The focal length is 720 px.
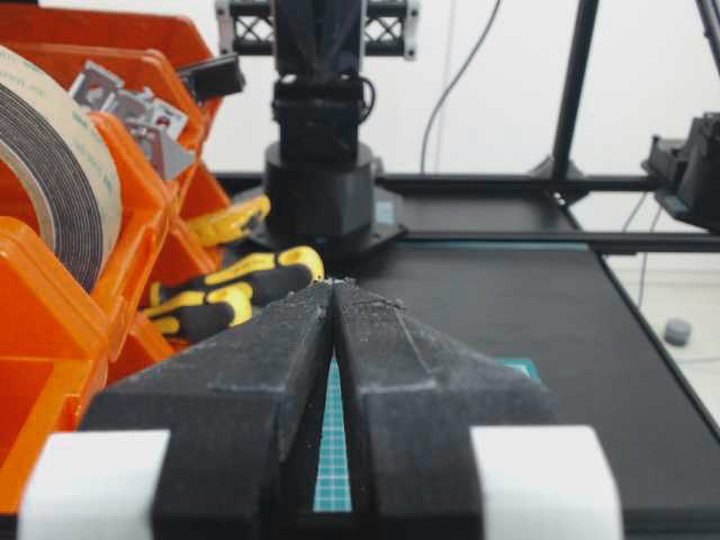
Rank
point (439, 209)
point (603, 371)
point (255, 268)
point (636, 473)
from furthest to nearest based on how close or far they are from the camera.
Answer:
point (439, 209)
point (603, 371)
point (636, 473)
point (255, 268)

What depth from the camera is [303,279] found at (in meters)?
0.40

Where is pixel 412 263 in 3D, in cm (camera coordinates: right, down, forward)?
(7.0, -0.2, 77.1)

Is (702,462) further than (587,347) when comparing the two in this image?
No

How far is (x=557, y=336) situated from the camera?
662 millimetres

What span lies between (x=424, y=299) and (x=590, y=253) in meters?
0.22

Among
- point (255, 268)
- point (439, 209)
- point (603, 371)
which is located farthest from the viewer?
point (439, 209)

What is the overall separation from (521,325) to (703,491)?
22.0cm

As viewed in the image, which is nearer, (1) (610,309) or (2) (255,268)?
(2) (255,268)

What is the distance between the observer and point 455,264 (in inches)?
30.36

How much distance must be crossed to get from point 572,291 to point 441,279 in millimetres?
133

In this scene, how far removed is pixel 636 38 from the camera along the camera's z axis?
177.8cm

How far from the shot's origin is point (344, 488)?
49.5cm

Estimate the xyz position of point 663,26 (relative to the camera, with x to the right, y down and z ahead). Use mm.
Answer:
(784, -593, 1765)

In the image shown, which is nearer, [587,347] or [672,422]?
[672,422]

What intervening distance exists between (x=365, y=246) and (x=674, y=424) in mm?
320

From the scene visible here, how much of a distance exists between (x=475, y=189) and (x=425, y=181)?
6.8 cm

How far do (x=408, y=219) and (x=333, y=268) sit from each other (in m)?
0.17

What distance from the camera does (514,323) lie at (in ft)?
2.23

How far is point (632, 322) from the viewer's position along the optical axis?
2.253 ft

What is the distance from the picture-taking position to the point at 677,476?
51.4cm

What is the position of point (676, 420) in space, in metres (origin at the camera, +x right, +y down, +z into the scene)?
(0.262, 0.123, 0.567)

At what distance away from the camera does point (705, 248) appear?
84.0 centimetres
